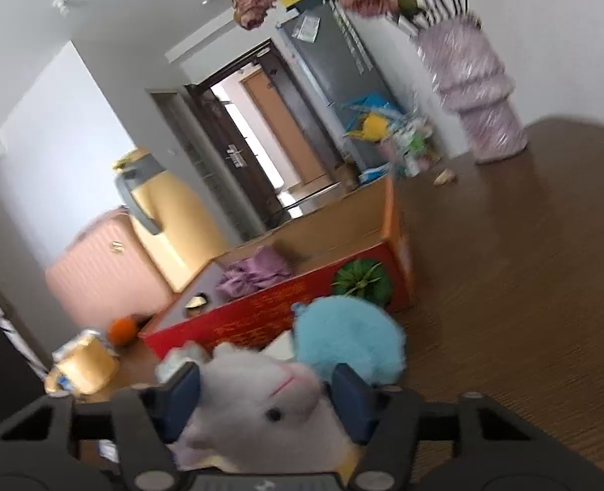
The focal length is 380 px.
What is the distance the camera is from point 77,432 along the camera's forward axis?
75 millimetres

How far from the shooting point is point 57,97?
265.9 cm

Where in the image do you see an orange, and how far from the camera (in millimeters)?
(122, 329), 699 millimeters

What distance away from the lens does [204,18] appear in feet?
12.524

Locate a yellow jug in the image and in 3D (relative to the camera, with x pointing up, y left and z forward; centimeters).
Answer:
(164,216), at (5.4, 23.9, 62.8)

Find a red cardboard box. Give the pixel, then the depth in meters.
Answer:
(256, 317), 0.375 meters

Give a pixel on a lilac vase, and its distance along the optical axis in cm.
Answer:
[477,96], 51.0 cm

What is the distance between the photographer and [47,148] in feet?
9.323

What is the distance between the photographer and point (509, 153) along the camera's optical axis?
0.540 metres

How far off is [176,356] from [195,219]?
33.1cm

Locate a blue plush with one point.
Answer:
(346, 338)

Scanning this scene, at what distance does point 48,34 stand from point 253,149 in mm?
3116

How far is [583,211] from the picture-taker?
30.4cm

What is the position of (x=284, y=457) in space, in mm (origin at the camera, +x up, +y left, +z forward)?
(-83, 6, 132)

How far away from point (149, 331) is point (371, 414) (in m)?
0.419

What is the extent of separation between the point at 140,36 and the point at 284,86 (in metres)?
1.924

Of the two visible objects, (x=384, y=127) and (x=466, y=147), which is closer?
(x=466, y=147)

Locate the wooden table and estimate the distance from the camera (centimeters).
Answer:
(518, 322), 24.1 centimeters

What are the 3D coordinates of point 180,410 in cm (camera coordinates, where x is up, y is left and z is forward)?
(-5.1, 3.7, 10.4)

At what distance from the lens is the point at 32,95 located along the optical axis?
2.659m

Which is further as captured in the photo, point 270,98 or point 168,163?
point 270,98

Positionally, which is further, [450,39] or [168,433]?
[450,39]

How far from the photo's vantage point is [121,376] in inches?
21.94
